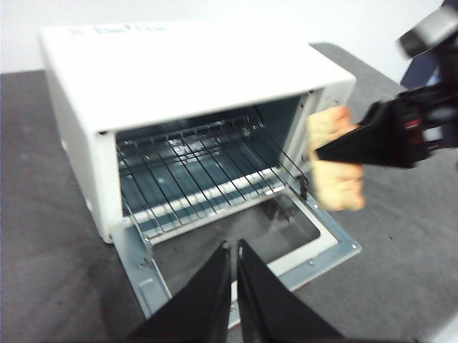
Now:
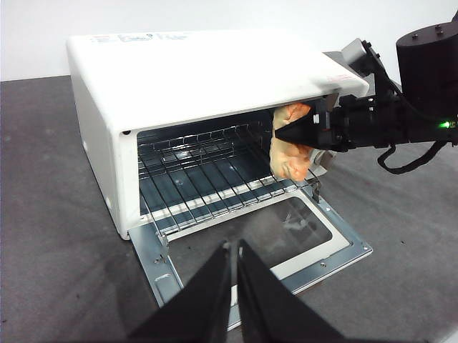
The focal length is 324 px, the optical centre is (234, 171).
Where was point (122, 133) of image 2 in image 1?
[98, 133]
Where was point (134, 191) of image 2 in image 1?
[114, 193]
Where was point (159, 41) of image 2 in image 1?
[138, 32]
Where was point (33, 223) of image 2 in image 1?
[11, 227]
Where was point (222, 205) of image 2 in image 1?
[208, 205]
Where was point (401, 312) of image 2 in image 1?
[390, 310]
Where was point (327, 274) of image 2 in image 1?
[316, 274]
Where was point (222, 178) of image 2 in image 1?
[207, 177]
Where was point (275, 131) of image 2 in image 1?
moved
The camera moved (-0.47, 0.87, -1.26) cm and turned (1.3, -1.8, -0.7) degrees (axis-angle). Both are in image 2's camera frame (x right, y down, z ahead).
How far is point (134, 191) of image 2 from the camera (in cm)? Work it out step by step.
In image 1: (114, 193)
Lens distortion: small
Corrected for the turn = (114, 193) rotated by (-1.3, 1.8, 0.7) degrees = (125, 199)
Shift in x = 125 - 134 = -9 px, too small to triangulate
Estimated depth ~ 36.1 cm
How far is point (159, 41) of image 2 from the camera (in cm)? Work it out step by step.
In image 1: (138, 32)
Lens distortion: small
Corrected for the turn = (138, 32) rotated by (-1.3, 1.8, 0.7) degrees = (151, 41)
Shift in x = 151 - 159 = -8 px, too small to triangulate
Estimated depth ~ 43.7 cm
